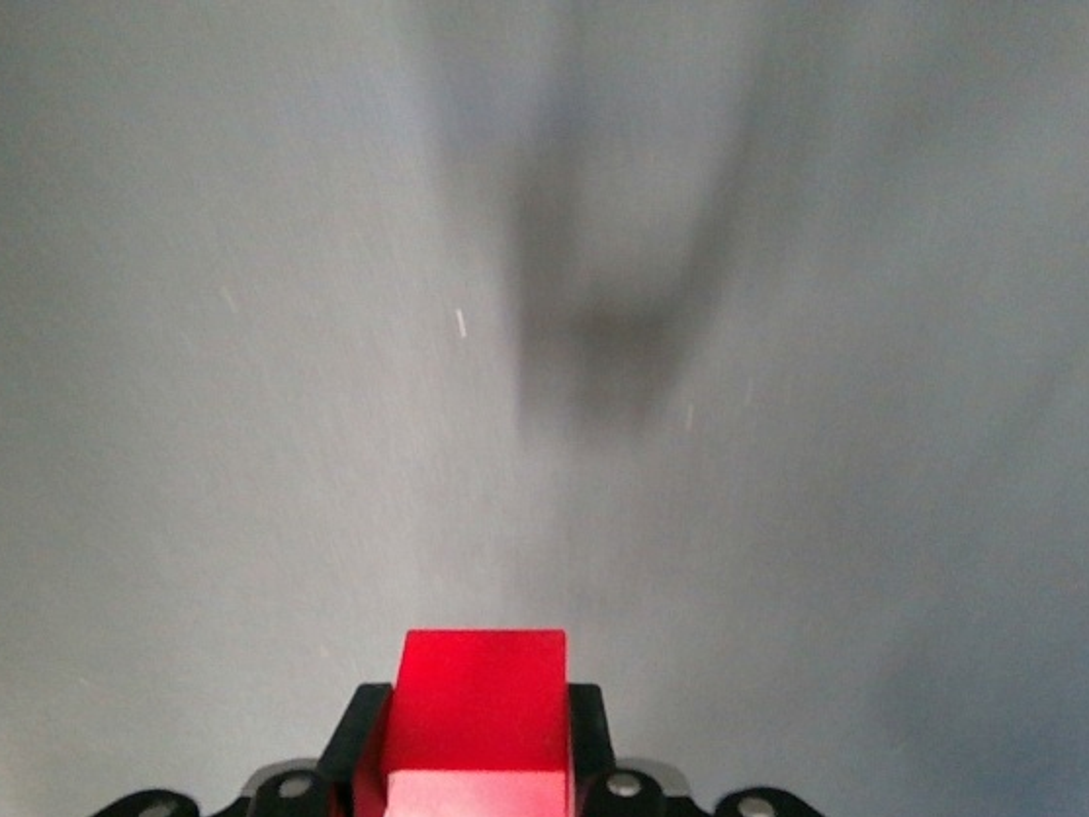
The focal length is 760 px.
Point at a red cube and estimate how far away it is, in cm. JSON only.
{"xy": [478, 741], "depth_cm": 13.8}
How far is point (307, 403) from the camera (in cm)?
22.6
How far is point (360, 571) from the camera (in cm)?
26.3
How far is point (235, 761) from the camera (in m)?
0.33
